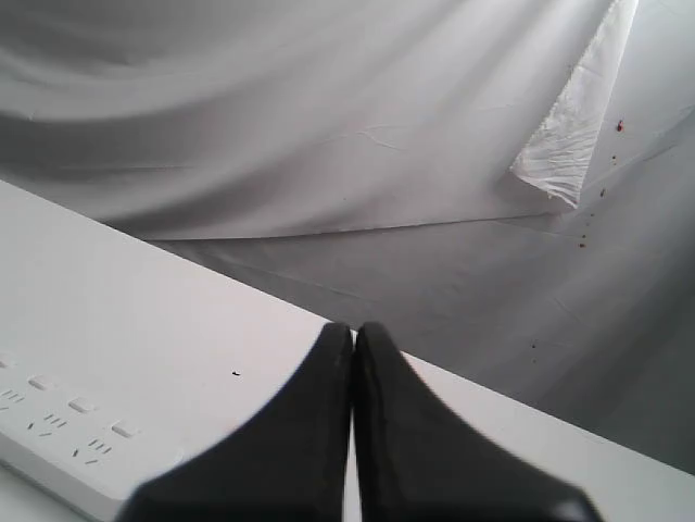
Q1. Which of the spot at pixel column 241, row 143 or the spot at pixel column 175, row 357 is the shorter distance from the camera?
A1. spot at pixel column 175, row 357

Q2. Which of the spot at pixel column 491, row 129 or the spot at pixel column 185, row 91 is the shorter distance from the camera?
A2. spot at pixel column 491, row 129

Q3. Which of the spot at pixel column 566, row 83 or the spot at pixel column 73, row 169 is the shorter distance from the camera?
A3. spot at pixel column 566, row 83

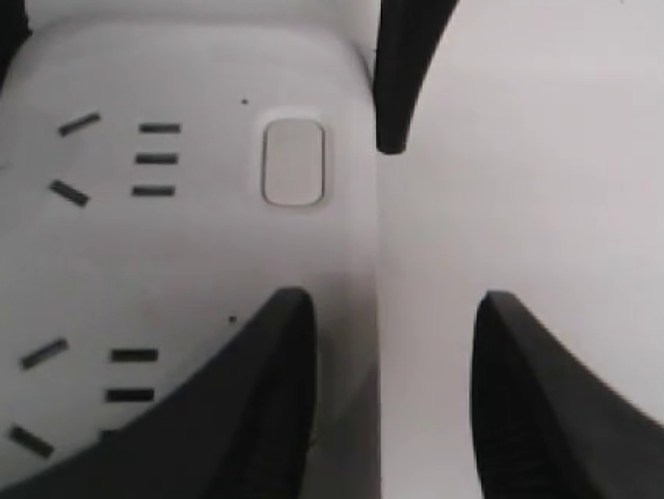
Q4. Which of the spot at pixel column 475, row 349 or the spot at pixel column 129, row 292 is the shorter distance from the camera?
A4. spot at pixel column 475, row 349

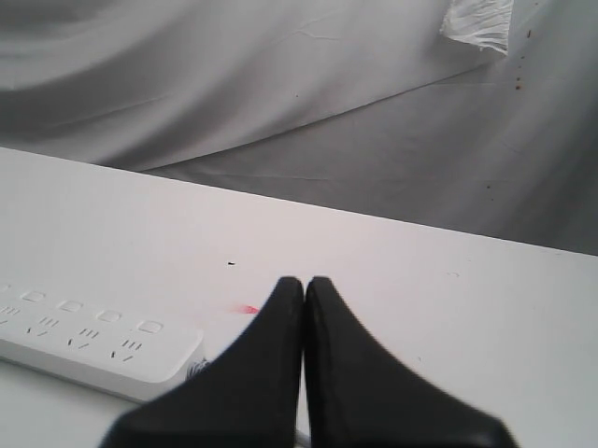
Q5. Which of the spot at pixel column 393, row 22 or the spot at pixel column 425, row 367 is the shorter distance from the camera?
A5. spot at pixel column 425, row 367

